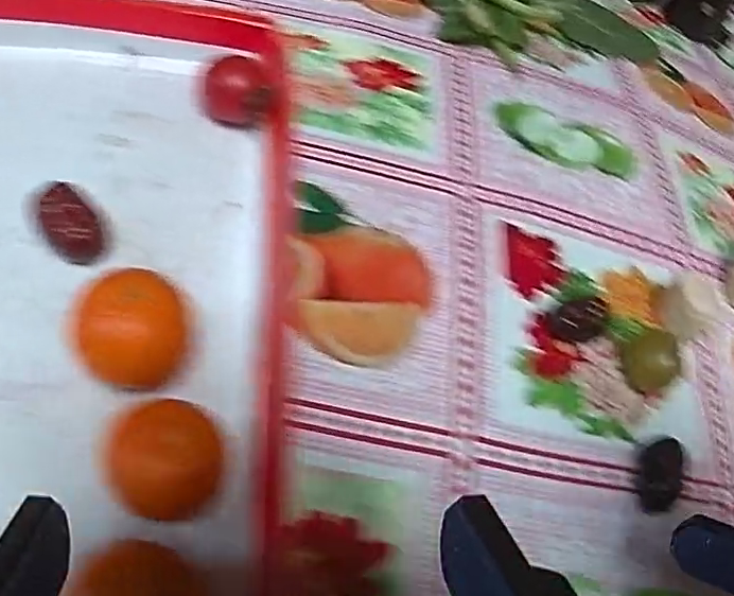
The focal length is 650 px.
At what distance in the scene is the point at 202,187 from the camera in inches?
9.57

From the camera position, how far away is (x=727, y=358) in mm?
269

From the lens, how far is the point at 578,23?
1.393 feet

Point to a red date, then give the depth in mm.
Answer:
(70, 221), 196 mm

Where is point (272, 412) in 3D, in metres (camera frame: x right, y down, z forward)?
(-0.025, 0.031, 0.171)

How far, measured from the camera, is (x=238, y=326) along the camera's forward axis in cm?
21.0

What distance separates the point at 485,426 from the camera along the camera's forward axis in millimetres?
214

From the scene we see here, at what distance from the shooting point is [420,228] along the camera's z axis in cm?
26.2

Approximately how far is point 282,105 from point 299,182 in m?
0.033

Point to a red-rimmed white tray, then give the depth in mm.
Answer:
(278, 282), 195 mm

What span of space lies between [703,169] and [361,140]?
226 millimetres

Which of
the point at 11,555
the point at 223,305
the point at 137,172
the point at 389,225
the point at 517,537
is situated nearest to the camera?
the point at 11,555

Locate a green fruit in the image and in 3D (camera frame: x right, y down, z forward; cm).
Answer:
(651,357), at (11.0, 2.1, 23.2)

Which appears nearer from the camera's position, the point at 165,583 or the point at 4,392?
the point at 165,583

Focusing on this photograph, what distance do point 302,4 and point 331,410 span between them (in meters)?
0.257

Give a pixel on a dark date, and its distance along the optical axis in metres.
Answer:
[654,473], 0.206 metres

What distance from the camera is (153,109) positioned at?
262 millimetres

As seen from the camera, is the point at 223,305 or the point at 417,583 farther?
the point at 223,305

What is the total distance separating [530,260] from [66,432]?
0.191 m

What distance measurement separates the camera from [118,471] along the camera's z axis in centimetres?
15.0

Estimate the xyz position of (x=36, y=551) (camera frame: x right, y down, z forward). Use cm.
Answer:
(-5.1, 4.0, 8.7)
